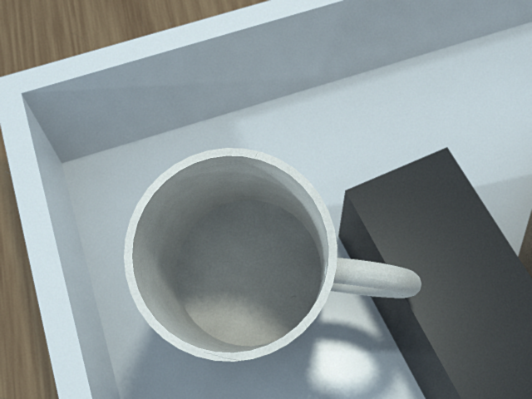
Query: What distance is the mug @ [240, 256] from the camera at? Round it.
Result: 37 cm
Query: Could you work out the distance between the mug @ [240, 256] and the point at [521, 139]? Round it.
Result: 18 cm
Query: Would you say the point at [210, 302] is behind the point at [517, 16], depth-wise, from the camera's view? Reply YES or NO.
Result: NO
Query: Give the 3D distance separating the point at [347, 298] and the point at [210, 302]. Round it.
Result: 7 cm
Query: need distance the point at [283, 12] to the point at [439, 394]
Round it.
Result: 20 cm
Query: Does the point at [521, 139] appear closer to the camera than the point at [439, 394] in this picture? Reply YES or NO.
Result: NO
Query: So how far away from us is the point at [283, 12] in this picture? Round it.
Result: 38 cm
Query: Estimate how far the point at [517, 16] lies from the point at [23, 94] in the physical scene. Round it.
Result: 29 cm
